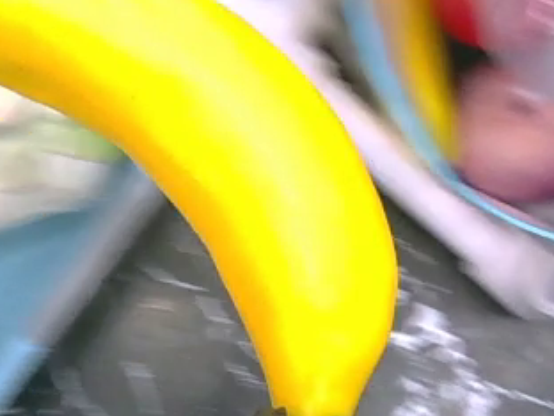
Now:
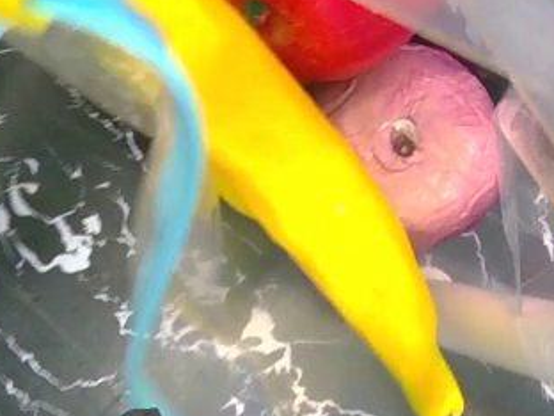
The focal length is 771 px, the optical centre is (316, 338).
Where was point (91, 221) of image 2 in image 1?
hidden
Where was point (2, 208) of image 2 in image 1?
hidden
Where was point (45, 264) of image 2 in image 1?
hidden
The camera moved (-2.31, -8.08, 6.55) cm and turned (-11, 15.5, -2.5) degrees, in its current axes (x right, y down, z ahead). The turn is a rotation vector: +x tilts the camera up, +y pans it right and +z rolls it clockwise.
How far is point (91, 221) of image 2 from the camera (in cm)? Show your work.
Match in image 1: hidden, so can't triangulate
Depth ~ 29.8 cm
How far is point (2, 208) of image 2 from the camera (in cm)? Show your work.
Match in image 1: hidden, so can't triangulate
Depth ~ 28.5 cm
